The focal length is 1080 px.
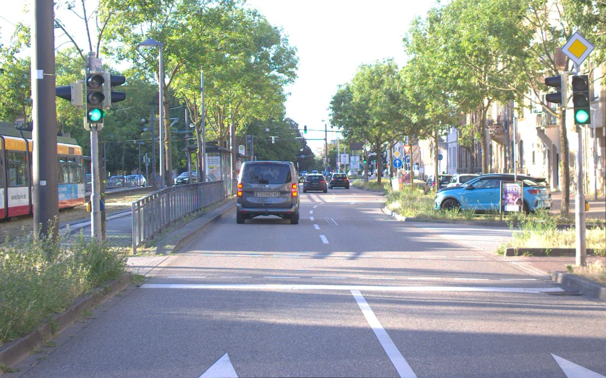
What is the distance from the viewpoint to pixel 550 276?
16.5 metres

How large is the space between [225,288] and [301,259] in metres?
4.91

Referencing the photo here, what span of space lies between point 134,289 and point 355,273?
3850mm

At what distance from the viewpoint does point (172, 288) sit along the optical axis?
1449cm

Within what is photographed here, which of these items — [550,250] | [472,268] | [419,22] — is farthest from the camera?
[419,22]

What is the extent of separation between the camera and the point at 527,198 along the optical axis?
3209cm

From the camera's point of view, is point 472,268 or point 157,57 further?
point 157,57

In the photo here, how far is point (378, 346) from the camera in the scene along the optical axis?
9.78 metres

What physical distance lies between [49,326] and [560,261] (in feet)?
37.9

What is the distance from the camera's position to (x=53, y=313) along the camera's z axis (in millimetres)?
9679

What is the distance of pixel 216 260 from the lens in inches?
738

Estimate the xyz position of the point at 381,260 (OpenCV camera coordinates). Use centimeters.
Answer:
(144, 133, 1930)

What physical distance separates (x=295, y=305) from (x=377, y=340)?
2628mm

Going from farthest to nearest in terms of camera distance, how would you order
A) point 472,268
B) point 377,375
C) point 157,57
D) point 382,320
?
point 157,57
point 472,268
point 382,320
point 377,375

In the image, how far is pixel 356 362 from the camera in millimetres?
8815

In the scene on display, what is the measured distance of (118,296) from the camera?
1294cm

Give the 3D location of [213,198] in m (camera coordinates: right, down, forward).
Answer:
(-3.02, 0.46, 37.18)

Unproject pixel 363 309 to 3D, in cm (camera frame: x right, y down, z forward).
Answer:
(71, 141, 1236)

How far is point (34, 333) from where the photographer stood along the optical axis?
9.03 metres

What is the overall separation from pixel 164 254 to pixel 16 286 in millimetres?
9885

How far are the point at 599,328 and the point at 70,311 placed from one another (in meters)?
5.33

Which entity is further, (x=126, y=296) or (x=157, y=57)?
(x=157, y=57)
